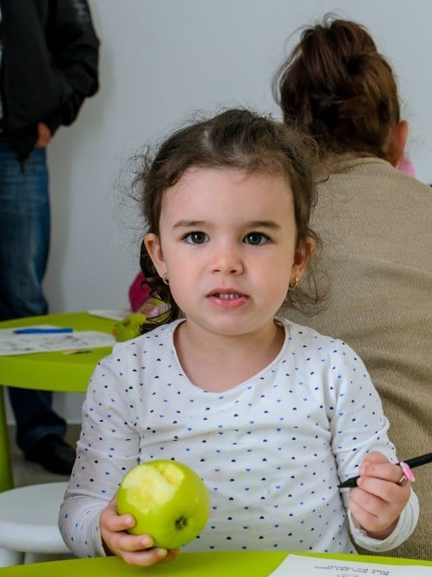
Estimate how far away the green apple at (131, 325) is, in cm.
222.5
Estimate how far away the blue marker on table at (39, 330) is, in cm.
245.3
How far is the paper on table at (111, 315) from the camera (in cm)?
274.4
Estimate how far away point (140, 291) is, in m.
2.785
